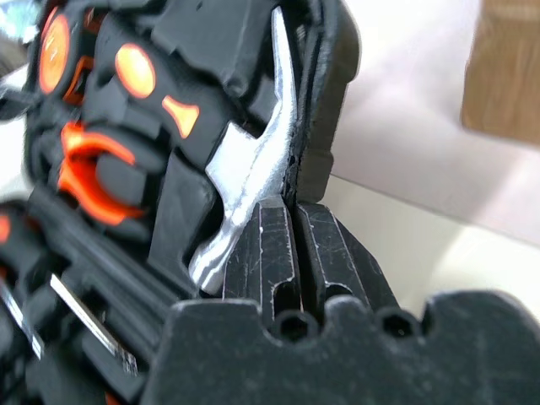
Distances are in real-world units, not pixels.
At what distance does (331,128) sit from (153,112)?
0.086 metres

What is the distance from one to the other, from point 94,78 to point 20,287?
117 mm

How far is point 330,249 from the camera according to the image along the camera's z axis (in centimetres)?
7.2

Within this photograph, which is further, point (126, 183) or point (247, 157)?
point (126, 183)

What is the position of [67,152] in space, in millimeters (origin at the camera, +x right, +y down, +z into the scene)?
(-115, -29, 190)

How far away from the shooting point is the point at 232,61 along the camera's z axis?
0.383 ft

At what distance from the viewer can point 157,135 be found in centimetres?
15.2

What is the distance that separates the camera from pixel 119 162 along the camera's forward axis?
0.165 meters

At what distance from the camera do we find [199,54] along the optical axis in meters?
0.134

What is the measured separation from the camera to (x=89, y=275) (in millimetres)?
161

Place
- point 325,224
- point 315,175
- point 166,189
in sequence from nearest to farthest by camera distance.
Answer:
1. point 325,224
2. point 315,175
3. point 166,189

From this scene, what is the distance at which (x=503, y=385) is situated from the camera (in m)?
0.042

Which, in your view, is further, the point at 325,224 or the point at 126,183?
the point at 126,183

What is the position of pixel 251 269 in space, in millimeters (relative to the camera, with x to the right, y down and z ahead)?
(-3, 14, 68)

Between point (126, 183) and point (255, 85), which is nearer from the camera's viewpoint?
point (255, 85)

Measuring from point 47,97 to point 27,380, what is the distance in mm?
161

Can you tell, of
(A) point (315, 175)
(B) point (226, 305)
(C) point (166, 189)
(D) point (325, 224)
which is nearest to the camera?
(B) point (226, 305)

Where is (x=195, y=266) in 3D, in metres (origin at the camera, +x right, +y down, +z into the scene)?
(-0.027, 0.024, 0.128)

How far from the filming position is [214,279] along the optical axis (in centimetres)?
12.4

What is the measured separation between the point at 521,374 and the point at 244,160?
0.092 meters

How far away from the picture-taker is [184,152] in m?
0.141

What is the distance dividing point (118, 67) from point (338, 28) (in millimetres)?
113

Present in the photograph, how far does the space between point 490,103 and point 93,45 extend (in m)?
0.221
